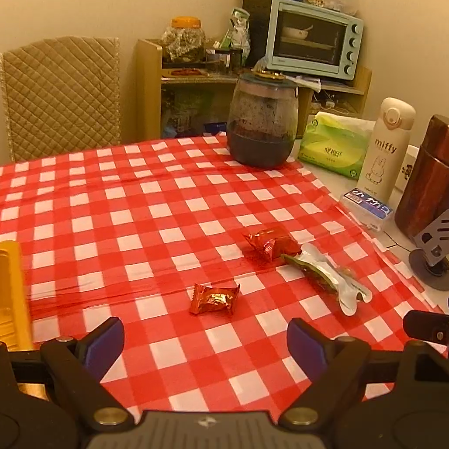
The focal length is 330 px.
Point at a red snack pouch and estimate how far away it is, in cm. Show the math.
Pixel: (208, 299)
Edges: (192, 299), (235, 300)
Size in the image = √((235 - 192)² + (300 - 299)²) = 43 px
Physical size ≈ 4.3 cm
Depth = focal length × physical size / size in the image = 330 × 4.3 / 43 = 33.0 cm
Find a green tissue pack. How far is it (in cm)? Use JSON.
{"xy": [335, 141], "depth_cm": 57.7}
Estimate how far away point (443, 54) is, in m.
0.740
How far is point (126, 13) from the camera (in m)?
1.029
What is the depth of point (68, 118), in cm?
101.9
